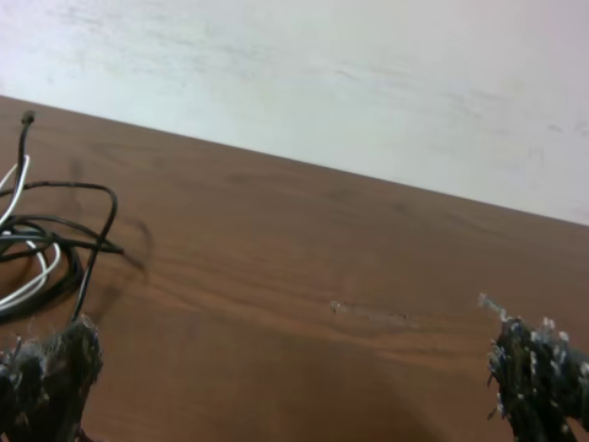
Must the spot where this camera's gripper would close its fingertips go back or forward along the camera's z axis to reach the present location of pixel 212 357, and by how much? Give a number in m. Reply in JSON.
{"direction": "forward", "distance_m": 0.196}

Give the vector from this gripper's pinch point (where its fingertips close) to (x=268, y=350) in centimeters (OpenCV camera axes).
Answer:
(-1.8, 6.5, 21.1)

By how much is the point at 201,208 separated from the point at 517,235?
1.377ft

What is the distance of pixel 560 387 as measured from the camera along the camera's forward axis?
7.7cm

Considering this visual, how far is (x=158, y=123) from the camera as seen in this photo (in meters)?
0.625

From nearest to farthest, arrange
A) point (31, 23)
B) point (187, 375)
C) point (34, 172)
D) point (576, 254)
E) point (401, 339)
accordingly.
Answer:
point (187, 375) → point (401, 339) → point (34, 172) → point (576, 254) → point (31, 23)

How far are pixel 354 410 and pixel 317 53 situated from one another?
0.449m

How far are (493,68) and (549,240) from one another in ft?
0.804

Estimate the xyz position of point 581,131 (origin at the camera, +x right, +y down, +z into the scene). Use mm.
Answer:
(393, -122, 548)

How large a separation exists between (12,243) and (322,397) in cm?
28.9

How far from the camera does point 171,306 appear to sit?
1.066ft

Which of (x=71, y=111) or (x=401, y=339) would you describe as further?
(x=71, y=111)

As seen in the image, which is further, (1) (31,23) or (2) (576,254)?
(1) (31,23)

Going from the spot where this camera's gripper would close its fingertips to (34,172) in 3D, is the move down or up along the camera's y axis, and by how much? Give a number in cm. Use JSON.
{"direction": "up", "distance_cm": 9.2}

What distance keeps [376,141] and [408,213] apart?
123 mm

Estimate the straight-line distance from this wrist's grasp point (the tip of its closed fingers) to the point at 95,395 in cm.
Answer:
21.4

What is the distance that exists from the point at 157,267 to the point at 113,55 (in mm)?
388

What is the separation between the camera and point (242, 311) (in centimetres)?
33.5

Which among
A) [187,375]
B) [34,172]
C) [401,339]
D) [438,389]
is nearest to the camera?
[187,375]

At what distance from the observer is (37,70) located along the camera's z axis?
1.993 feet

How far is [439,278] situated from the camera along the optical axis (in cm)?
42.7

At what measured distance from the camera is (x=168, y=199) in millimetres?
461

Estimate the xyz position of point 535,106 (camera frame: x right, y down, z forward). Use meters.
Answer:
(0.326, -0.155, 0.540)

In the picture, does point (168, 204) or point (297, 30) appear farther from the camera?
point (297, 30)

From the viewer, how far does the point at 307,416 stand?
0.871 ft

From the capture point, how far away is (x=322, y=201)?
1.724ft

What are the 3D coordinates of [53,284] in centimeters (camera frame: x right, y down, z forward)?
(-19.8, 5.2, 32.2)
